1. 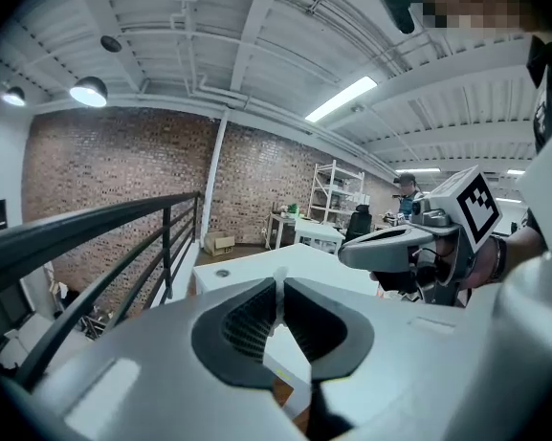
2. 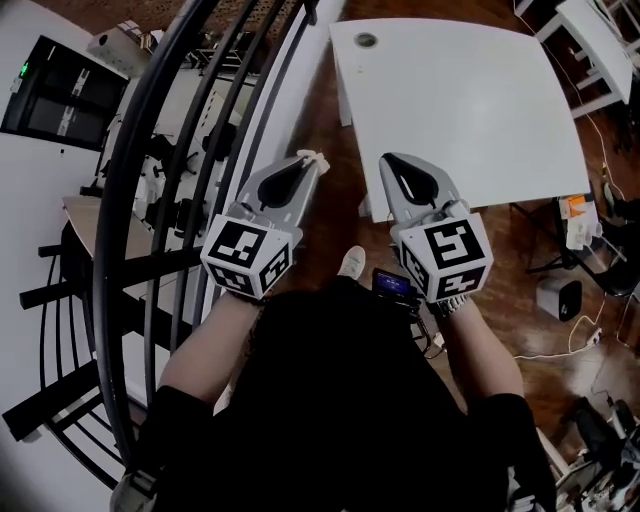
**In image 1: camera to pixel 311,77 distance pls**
roughly 1.53 meters

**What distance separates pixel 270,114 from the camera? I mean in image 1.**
roughly 2.15 meters

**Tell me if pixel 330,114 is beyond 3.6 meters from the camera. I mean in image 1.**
no

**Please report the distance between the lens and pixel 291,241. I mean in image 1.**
roughly 3.20 meters

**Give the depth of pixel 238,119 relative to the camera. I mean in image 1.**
roughly 2.29 meters

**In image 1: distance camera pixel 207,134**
roughly 2.16 meters

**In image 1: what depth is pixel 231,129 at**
roughly 2.31 meters

